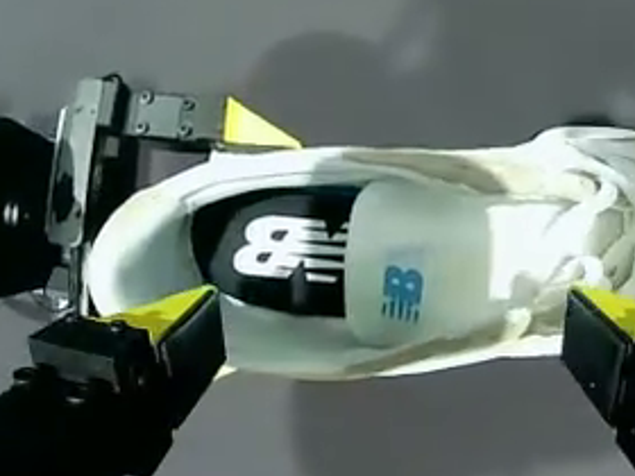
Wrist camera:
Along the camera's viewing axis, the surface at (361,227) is 15.2 centimeters out.
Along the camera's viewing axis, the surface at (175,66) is 24.4 centimeters out.
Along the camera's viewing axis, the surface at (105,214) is 21.7 centimeters out.
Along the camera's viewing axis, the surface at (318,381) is 25.2 centimeters out.
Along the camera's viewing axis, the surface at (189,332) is 10.3 centimeters out.
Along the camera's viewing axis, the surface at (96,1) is 24.7 centimeters out.
